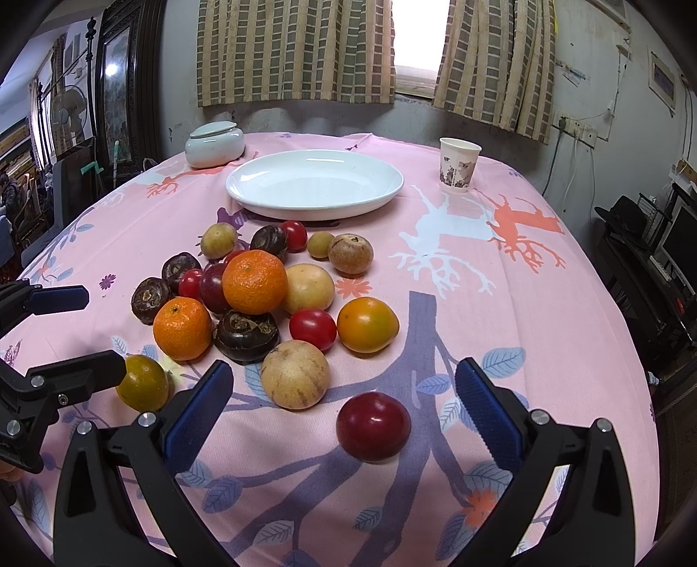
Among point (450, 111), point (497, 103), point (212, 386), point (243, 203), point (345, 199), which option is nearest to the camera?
point (212, 386)

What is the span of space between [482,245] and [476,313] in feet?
0.363

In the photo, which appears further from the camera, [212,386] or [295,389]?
[295,389]

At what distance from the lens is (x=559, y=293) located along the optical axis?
219mm

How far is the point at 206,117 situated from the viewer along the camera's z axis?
1.055 meters

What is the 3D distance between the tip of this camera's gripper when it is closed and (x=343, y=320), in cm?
4.7

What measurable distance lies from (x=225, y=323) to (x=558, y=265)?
14.00 inches

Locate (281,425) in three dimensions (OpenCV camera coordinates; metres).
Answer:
(-0.038, 0.084, 0.142)

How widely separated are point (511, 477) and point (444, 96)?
1019 mm

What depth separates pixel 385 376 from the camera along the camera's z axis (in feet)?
0.563

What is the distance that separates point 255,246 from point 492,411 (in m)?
0.230

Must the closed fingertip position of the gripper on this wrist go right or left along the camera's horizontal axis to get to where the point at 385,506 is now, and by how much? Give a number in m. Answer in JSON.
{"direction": "right", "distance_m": 0.021}

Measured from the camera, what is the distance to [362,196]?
360 millimetres

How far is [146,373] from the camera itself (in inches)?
4.99

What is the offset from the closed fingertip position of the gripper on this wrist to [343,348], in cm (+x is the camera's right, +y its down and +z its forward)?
(-0.2, 0.9, 5.8)

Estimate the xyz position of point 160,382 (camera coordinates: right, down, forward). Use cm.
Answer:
(-11.7, 6.2, 13.2)

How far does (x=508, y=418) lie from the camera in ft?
0.212

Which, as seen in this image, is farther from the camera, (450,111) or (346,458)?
(450,111)

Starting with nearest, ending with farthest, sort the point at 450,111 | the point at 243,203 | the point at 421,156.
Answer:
the point at 243,203 → the point at 421,156 → the point at 450,111

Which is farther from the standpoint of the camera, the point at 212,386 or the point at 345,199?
the point at 345,199

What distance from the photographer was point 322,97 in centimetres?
77.5

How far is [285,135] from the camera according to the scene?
631mm

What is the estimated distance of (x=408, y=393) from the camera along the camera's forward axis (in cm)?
16.2

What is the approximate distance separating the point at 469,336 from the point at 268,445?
164 millimetres

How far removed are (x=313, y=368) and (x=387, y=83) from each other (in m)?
1.057

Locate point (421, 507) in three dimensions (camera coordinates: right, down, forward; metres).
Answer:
(0.042, 0.122, 0.105)

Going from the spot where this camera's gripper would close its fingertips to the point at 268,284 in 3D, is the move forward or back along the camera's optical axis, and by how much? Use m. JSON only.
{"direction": "forward", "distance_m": 0.035}
